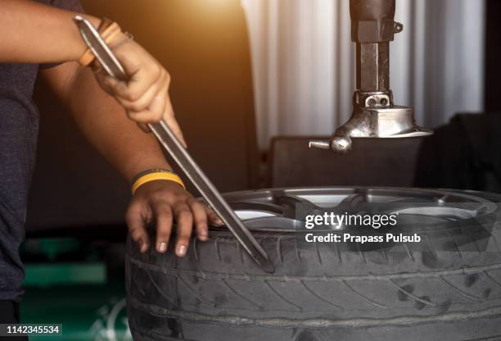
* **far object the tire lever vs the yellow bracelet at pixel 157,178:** The yellow bracelet.
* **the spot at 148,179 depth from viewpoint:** 2.15 m.
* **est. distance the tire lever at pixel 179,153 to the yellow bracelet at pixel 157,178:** 0.49 m.
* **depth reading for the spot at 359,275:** 1.74 m.
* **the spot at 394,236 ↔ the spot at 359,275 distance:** 0.08 m.
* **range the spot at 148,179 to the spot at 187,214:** 0.26 m.
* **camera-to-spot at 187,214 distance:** 1.91 m.
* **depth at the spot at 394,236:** 1.77 m.
